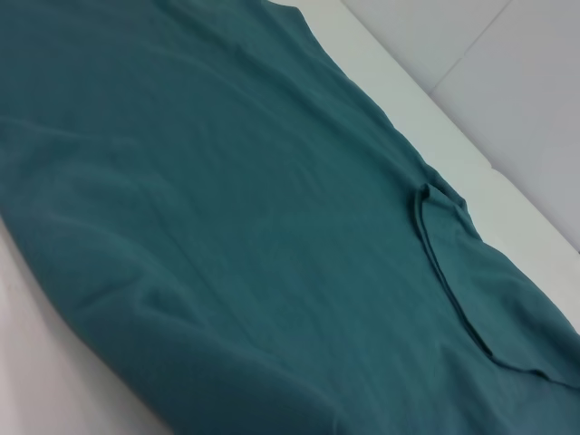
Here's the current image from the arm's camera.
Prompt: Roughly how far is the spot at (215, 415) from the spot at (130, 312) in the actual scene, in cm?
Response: approx 5.4 centimeters

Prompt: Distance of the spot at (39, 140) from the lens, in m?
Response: Around 0.272 meters.

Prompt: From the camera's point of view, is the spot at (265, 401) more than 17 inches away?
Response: No

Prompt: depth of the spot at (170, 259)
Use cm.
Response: I'd estimate 26.9 centimeters.

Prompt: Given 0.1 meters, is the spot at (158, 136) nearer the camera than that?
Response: No

